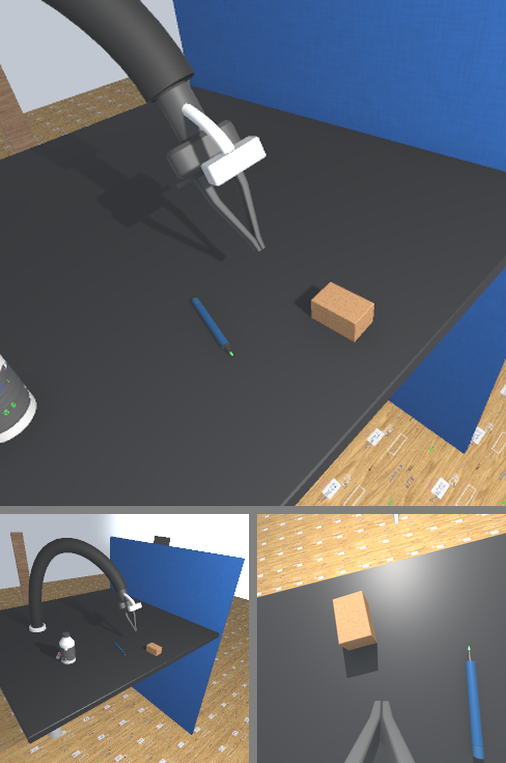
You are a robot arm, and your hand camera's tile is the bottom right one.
1. How far forward along the gripper's pointing direction does the pen sit relative to the gripper's fingertips? Roughly is fine. Answer in a sentence.
Measured along the approach axis, the fingertips are short of the pen by 50 millimeters.
2. How far forward along the gripper's pointing direction does the box sit relative to the gripper's fingertips? Roughly is fine. Answer in a sentence.
Measured along the approach axis, the fingertips are short of the box by 92 millimeters.
3. Would you say the pen is left or right of the gripper? Answer in a sentence.
The lateral correction needed for the pen is to the right.
4. How far left or right of the fingertips is the box? Roughly is fine. Answer in a sentence.
To be in line with the box, the fingertips should slide 36 millimeters left.
